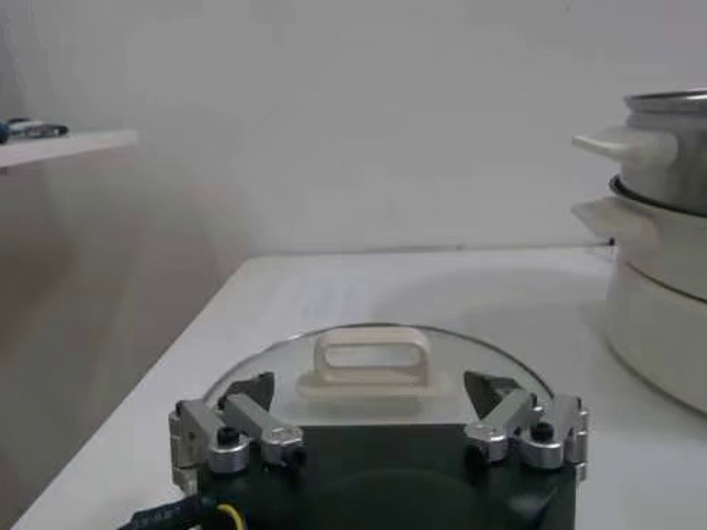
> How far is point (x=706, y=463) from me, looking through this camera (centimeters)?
Somewhere near 30.6 centimetres.
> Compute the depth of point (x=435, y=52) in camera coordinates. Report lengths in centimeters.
66.3 centimetres from the camera.
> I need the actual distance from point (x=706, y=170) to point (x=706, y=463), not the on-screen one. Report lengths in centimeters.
Around 18.7 centimetres, point to point.
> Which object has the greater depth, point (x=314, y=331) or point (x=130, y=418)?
Point (x=314, y=331) lies farther out.
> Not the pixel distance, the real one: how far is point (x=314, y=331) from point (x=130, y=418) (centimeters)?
I'd say 20.6 centimetres.
